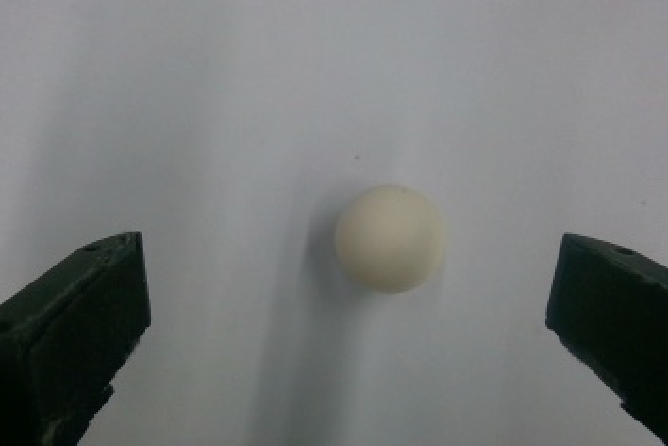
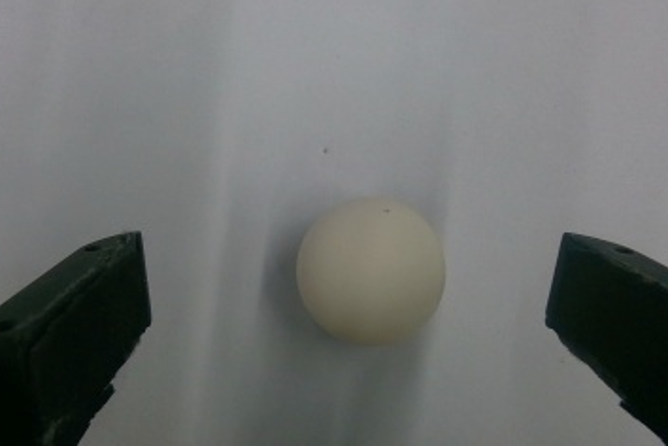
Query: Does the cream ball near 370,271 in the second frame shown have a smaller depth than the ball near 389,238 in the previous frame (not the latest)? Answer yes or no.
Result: yes
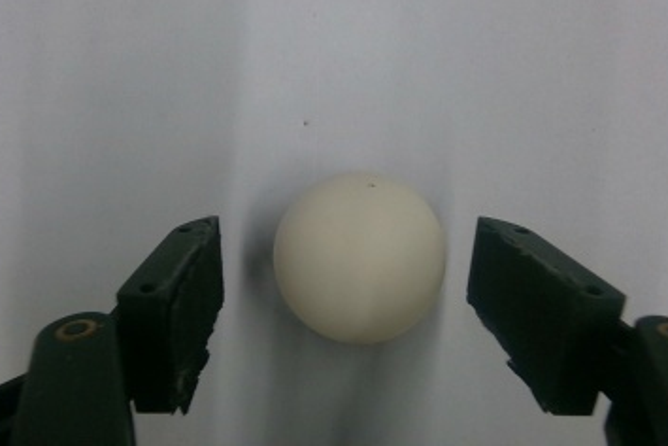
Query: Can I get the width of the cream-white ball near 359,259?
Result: roughly 1.5 inches
